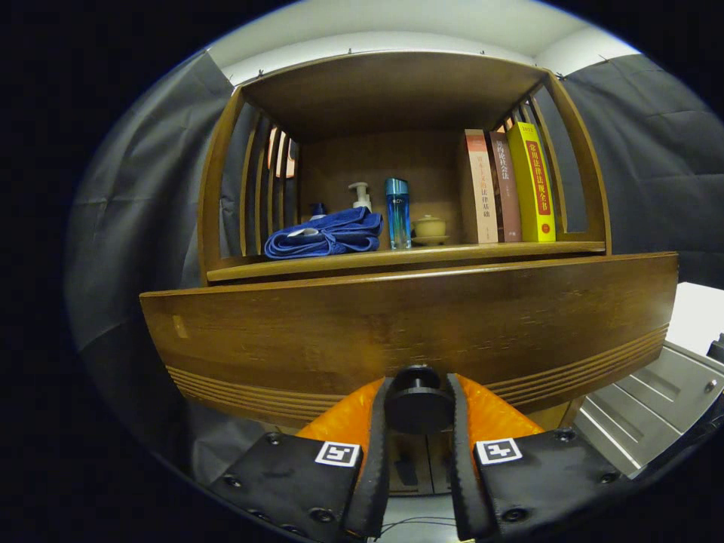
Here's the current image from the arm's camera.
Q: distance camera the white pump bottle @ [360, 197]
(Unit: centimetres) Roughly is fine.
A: 62
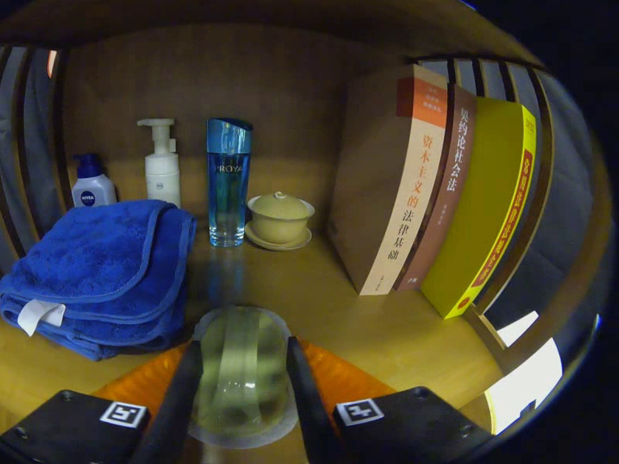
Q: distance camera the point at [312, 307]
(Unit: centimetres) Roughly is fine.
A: 26
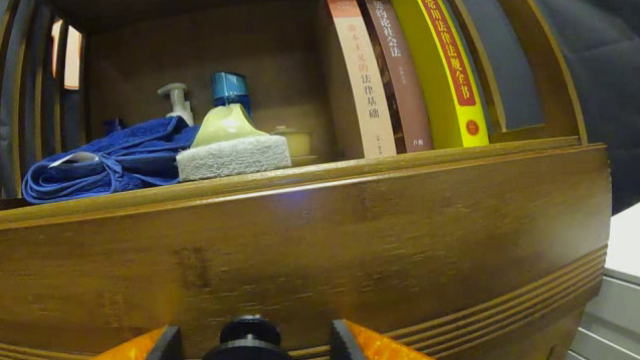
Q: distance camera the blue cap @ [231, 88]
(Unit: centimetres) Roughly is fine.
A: 50
